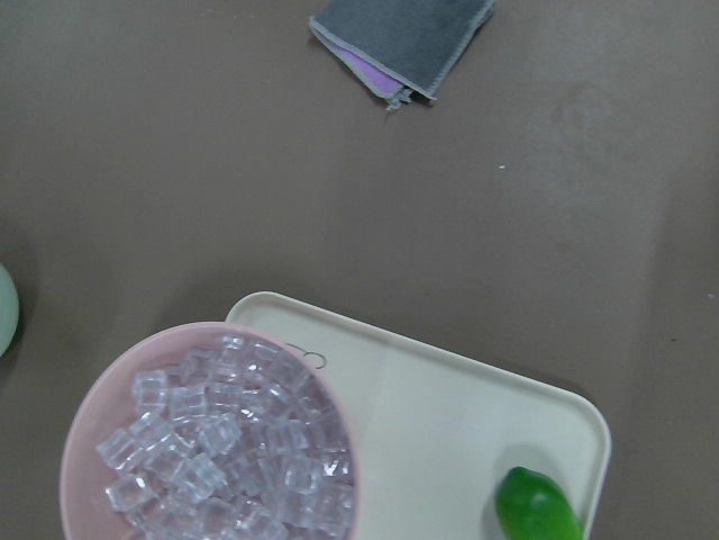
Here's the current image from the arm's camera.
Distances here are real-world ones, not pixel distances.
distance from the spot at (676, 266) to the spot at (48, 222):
55 cm
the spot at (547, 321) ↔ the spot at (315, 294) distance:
19 cm
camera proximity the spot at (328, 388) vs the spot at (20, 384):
the spot at (328, 388)
